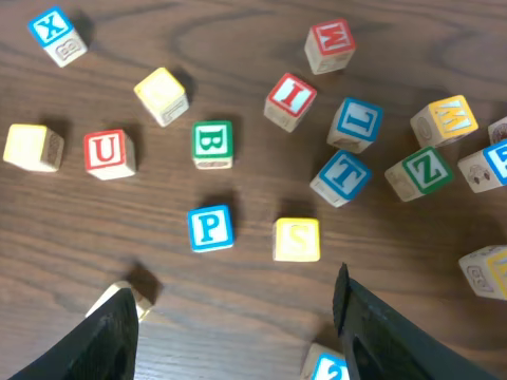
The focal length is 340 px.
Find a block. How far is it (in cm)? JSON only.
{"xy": [289, 99], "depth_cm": 26.8}
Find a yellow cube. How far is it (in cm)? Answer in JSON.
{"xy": [297, 230], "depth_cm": 24.6}
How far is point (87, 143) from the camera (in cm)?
26.4
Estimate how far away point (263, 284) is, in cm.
26.8
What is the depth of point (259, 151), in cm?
29.1
